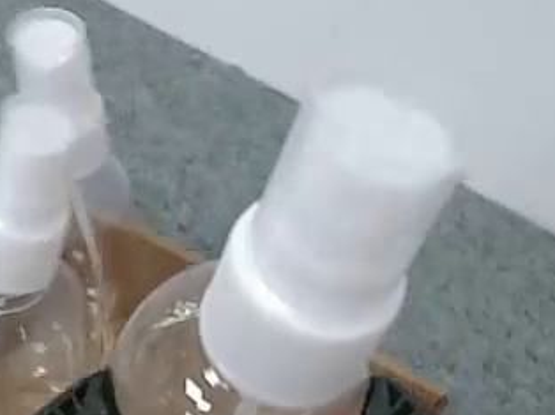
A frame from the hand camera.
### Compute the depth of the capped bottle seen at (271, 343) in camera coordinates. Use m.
0.107

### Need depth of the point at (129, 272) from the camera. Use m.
0.294

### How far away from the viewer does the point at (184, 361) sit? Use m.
0.121

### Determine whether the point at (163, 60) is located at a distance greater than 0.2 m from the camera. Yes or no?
Yes.

